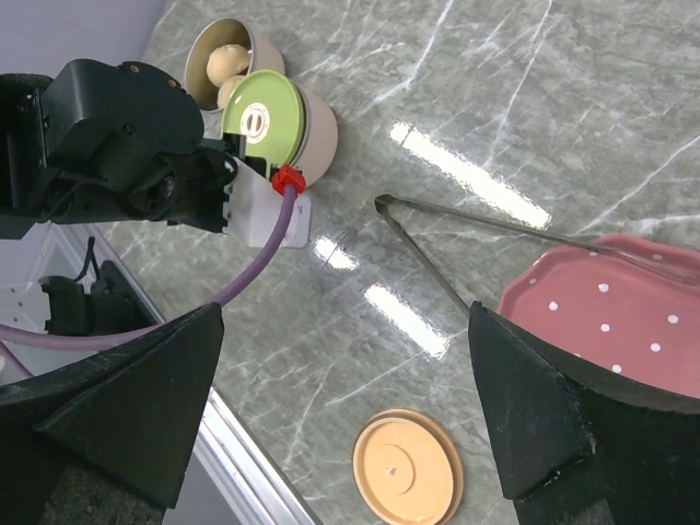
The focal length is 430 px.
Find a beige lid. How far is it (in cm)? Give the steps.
Position in the image: (407, 465)
Edge pixels: (353, 467), (461, 467)
Span in pixels = 461 - 353 = 108 px
Actual span: about 10.9 cm
Depth = focal length * actual span / span in pixels = 430 * 10.9 / 108 = 43.4 cm
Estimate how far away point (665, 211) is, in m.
0.334
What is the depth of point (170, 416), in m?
0.109
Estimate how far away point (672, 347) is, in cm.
31.8
